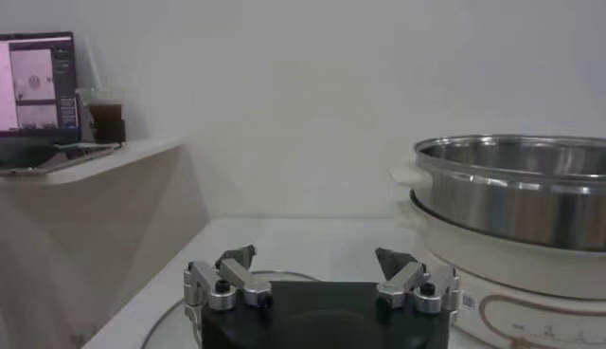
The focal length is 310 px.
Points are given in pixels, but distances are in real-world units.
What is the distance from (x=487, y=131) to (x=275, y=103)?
0.465 m

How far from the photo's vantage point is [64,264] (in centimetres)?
90.9

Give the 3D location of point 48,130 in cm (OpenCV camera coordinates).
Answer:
(-63.2, -11.2, 76.2)

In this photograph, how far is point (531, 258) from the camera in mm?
316

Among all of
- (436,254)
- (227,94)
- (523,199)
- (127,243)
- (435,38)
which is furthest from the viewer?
(127,243)

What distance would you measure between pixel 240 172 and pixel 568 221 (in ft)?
2.072

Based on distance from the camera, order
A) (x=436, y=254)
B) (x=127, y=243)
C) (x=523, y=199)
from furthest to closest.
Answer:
(x=127, y=243) > (x=436, y=254) > (x=523, y=199)

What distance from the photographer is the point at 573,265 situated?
300mm

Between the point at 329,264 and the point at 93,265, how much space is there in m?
0.739

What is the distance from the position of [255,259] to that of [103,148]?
0.361 m

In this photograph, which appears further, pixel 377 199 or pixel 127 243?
pixel 127 243

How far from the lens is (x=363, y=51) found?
2.150 feet

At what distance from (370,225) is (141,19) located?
0.699 m

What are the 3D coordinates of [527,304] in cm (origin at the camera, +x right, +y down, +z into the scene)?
(23.6, 13.6, 32.5)

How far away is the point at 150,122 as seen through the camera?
2.515 feet

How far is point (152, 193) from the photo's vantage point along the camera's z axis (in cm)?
81.9

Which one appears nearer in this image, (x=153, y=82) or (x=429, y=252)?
(x=429, y=252)

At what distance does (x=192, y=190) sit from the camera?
807mm

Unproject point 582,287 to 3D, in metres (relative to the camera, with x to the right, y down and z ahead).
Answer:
(0.271, 0.109, 0.301)

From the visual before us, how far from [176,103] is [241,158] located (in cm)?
20.3

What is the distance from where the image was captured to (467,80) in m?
0.639

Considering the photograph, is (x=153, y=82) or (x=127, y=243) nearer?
(x=153, y=82)

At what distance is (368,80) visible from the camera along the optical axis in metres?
0.669
